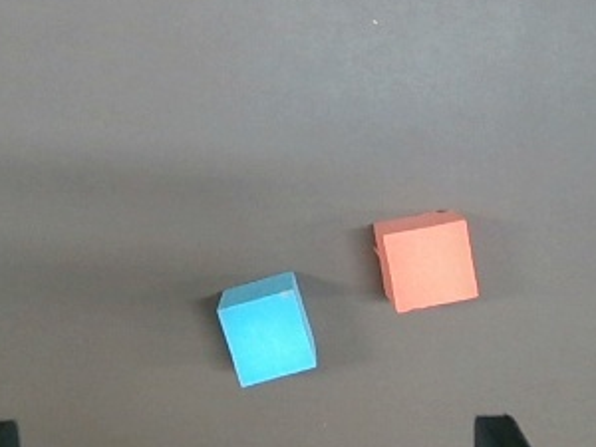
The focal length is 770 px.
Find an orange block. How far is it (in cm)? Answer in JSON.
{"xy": [426, 249], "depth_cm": 55.7}
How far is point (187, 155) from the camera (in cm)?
60.8
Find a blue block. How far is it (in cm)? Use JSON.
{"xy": [263, 312], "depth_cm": 56.1}
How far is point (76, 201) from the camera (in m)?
0.61
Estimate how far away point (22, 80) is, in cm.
60.1
